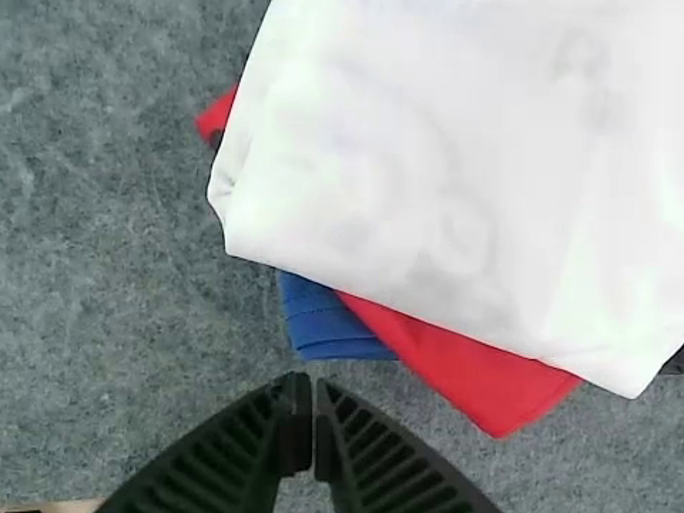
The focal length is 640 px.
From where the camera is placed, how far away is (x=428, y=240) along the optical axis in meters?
0.181

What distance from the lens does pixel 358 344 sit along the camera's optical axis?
215 mm

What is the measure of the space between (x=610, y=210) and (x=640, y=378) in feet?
0.162

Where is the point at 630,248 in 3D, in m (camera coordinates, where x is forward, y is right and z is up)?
(0.181, 0.082, 0.002)

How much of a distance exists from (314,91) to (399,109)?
0.98 inches

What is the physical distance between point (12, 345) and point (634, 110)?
225mm

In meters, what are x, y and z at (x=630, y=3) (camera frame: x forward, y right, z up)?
(0.182, 0.081, 0.071)

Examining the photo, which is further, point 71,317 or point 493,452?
point 493,452

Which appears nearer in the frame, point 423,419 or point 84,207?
point 84,207

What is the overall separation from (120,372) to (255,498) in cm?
16.1

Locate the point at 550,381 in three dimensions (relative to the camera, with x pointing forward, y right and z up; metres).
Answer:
(0.203, 0.067, -0.040)

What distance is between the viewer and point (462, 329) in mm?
190

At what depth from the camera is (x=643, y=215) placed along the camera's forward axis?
181 millimetres

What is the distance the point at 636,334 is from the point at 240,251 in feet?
0.382

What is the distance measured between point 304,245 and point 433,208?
0.038m

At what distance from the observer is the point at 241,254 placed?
190mm

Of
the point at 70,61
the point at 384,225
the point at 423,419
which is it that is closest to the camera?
the point at 384,225

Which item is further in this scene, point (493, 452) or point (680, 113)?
point (493, 452)

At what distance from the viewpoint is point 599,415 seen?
27.4cm

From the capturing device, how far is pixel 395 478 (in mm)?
101

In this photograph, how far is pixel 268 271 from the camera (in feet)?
0.807

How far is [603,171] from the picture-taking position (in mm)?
183

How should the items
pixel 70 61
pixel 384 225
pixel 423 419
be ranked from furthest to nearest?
pixel 423 419 → pixel 70 61 → pixel 384 225
